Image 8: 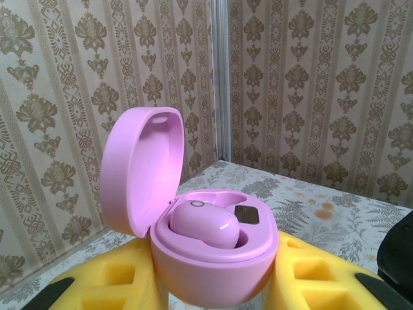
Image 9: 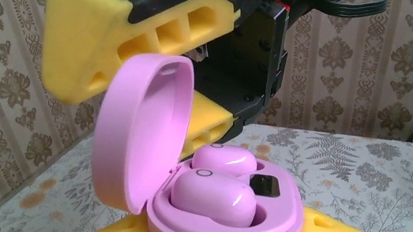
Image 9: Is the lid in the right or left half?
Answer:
Left
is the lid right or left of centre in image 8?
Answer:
Left
